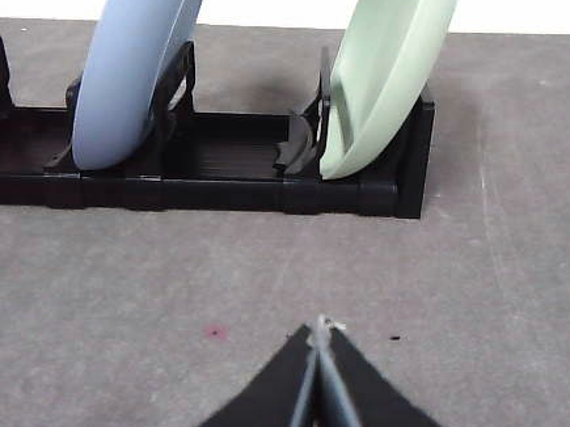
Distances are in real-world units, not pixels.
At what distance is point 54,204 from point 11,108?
0.421 feet

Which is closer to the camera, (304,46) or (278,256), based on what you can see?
(278,256)

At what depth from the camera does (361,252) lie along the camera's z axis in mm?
352

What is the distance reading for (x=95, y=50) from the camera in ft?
1.00

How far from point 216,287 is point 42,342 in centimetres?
8.8

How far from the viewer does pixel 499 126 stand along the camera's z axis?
499mm

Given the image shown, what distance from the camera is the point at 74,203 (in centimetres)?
38.7

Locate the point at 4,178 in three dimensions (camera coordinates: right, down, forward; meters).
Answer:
(-0.174, -0.021, 0.383)

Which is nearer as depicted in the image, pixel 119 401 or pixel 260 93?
pixel 119 401

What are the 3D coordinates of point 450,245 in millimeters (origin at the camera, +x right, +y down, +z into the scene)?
(101, 20, 356)

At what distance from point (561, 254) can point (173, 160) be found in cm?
26.2

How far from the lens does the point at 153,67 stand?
0.33 m

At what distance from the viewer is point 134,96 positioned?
326mm

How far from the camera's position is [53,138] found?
0.46m

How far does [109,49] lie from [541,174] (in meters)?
0.31

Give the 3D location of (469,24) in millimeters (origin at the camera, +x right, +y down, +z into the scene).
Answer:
(224, -230, 710)

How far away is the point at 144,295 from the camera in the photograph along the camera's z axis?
0.32 m

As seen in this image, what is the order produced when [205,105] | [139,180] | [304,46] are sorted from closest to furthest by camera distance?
[139,180], [205,105], [304,46]

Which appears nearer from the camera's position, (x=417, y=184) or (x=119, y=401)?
(x=119, y=401)

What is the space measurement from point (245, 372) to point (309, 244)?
106 mm

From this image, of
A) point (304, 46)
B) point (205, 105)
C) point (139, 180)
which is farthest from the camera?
point (304, 46)

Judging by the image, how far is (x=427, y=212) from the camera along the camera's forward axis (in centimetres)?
38.7

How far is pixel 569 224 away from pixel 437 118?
173 millimetres
